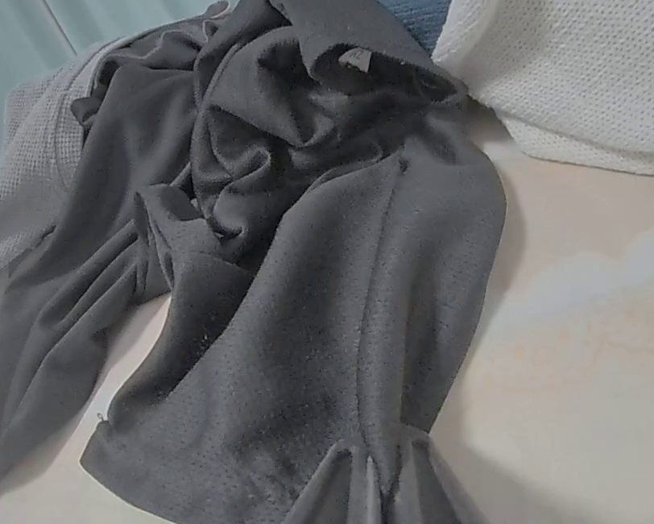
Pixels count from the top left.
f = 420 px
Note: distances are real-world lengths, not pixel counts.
Estimate the distance that separates the spot at pixel (620, 60) and the spot at pixel (585, 163).
~37 millimetres
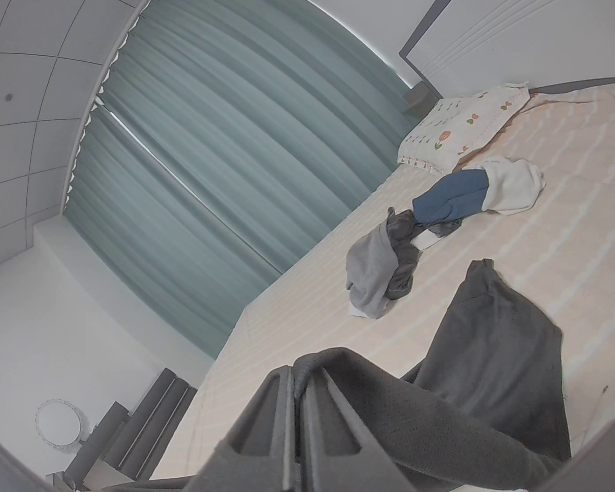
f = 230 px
Estimate the distance that separates the spot at pixel (141, 268) and the spot at pixel (300, 106).
~2273 millimetres
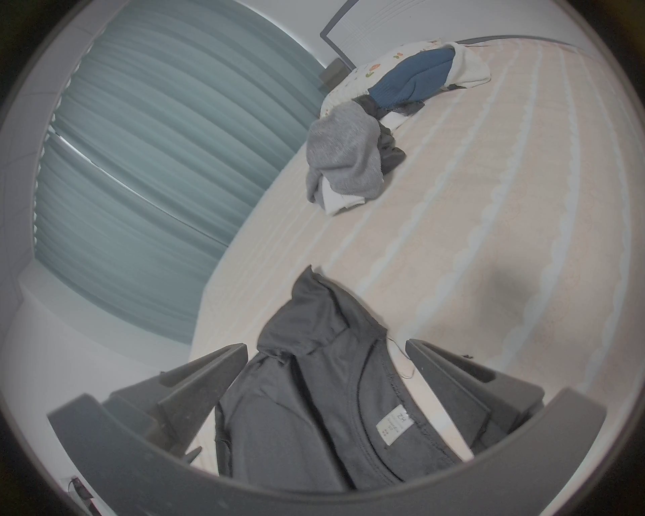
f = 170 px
Estimate the distance that separates the spot at pixel (176, 362) and the spot at pixel (203, 386).
~2644 millimetres
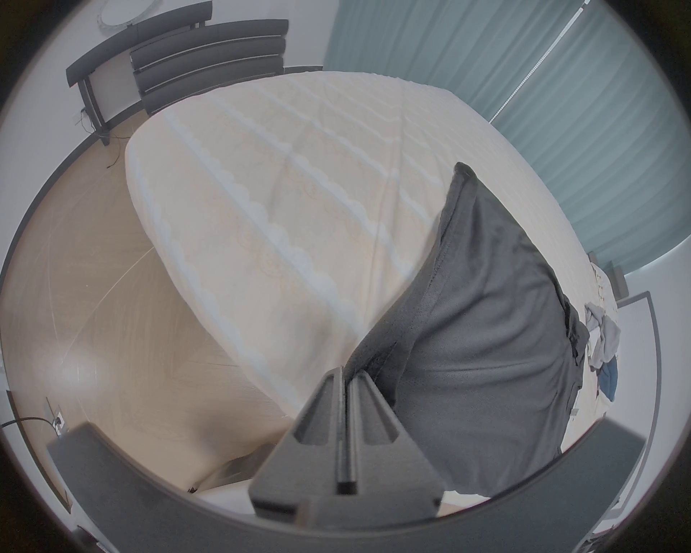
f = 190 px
Estimate the distance that separates the spot at pixel (420, 194) and the spot at pixel (321, 267).
~158 millimetres
